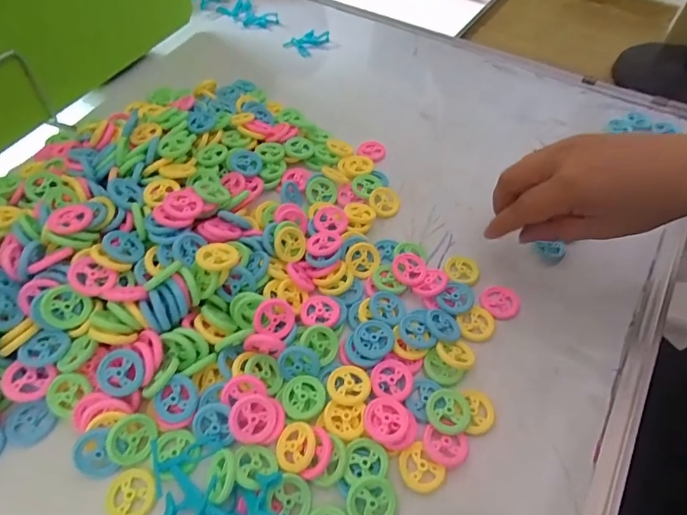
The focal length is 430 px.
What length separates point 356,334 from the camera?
0.315 meters

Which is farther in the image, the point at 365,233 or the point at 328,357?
the point at 365,233

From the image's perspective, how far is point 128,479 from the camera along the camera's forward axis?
0.264 metres

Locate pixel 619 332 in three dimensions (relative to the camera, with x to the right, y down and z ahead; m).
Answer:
(0.216, 0.059, 0.334)

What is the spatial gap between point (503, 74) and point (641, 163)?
34.5 centimetres

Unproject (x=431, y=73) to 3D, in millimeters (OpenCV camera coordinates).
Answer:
(119, -249, 581)

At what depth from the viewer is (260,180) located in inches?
16.28

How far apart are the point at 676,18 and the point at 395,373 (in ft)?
6.612

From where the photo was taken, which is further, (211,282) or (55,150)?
(55,150)

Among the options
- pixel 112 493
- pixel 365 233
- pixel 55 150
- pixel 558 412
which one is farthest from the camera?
pixel 55 150

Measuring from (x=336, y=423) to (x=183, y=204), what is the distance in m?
0.201

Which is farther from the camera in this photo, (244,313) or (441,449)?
(244,313)

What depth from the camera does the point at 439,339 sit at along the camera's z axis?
12.35 inches

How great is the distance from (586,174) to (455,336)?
14.4 centimetres

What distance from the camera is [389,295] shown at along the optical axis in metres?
0.339

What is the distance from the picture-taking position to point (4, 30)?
1.935ft

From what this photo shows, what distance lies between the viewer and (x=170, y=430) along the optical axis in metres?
0.279

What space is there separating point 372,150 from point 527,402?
285 mm

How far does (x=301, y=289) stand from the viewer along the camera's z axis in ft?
1.116

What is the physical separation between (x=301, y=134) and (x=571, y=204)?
273 mm

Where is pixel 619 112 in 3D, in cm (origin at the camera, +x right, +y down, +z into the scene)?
(34.7, -18.2, 53.7)

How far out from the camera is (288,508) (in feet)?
0.818

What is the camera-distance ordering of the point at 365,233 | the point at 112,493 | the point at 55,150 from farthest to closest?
the point at 55,150
the point at 365,233
the point at 112,493
